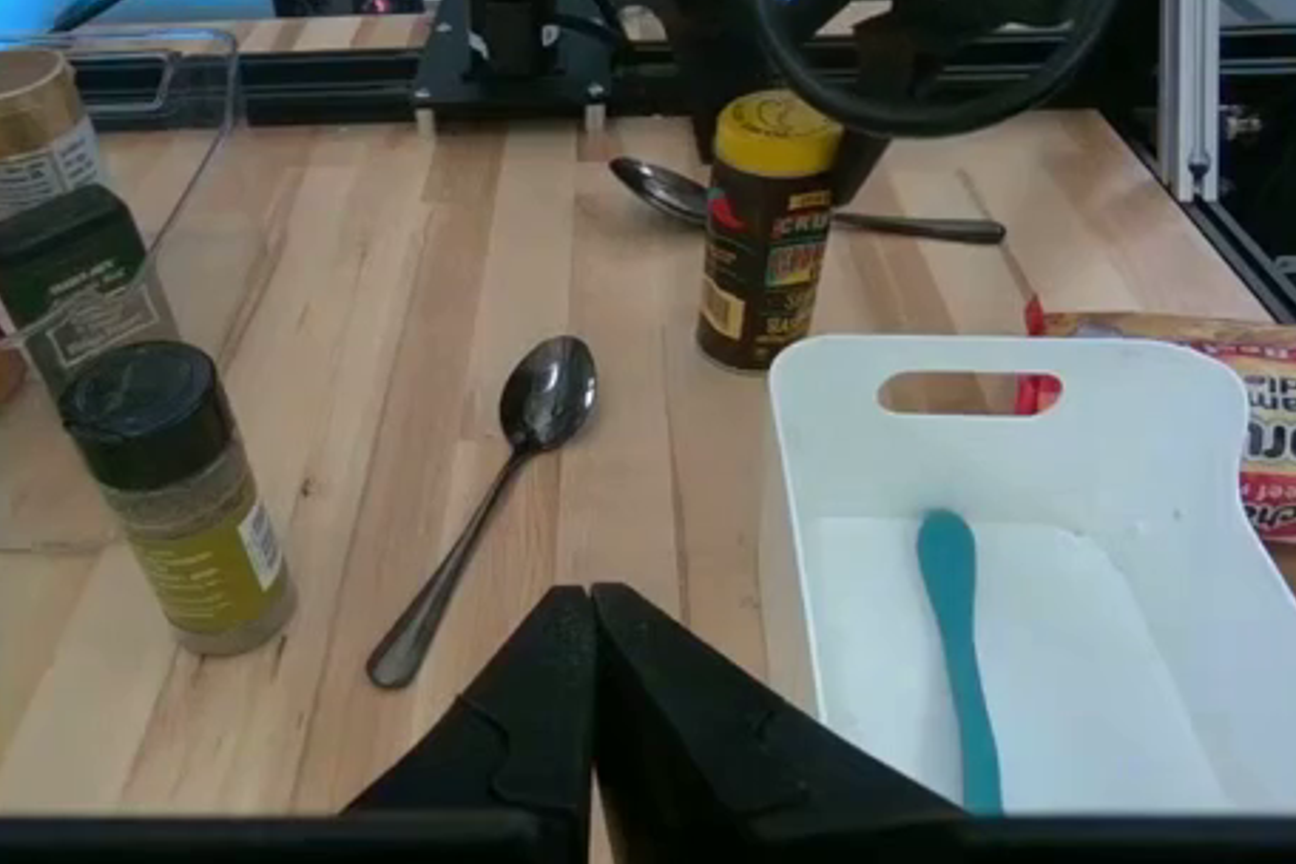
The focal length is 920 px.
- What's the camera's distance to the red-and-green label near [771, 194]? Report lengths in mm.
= 350
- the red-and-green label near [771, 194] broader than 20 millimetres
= Yep.
